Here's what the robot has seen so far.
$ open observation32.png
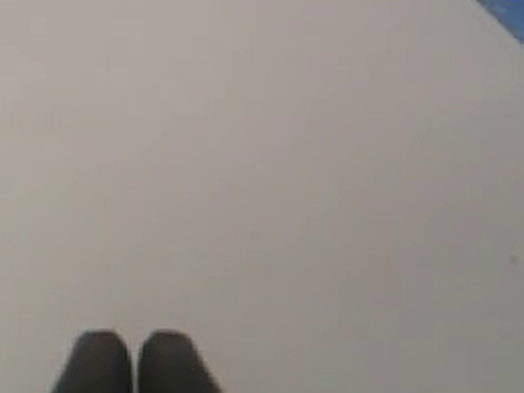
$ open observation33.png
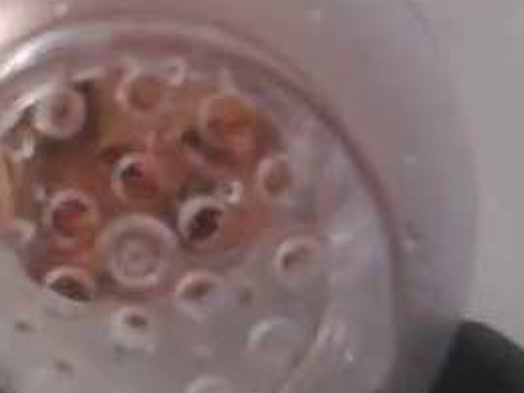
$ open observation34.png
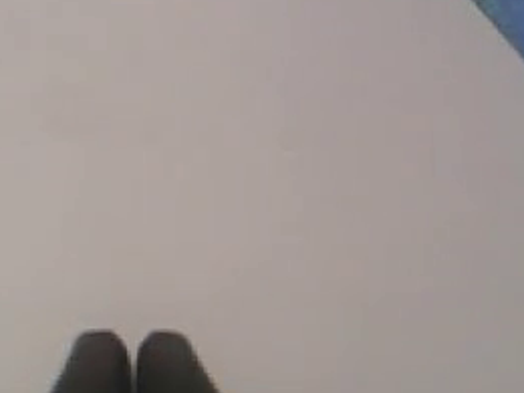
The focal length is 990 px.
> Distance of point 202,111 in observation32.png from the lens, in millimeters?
about 475 millimeters
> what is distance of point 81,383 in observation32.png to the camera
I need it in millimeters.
about 106 millimeters
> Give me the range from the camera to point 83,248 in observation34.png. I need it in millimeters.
about 391 millimeters
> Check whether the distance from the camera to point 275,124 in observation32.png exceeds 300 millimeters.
yes
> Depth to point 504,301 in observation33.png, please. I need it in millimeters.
about 305 millimeters
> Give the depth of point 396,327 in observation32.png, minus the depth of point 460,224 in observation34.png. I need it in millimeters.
-67 millimeters
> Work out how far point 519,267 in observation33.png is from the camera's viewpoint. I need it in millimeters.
about 304 millimeters
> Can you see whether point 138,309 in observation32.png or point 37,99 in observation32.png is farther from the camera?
point 37,99 in observation32.png
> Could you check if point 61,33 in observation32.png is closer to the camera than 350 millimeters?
no
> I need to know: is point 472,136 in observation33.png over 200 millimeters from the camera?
yes
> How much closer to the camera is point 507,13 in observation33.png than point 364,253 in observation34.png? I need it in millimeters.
124 millimeters
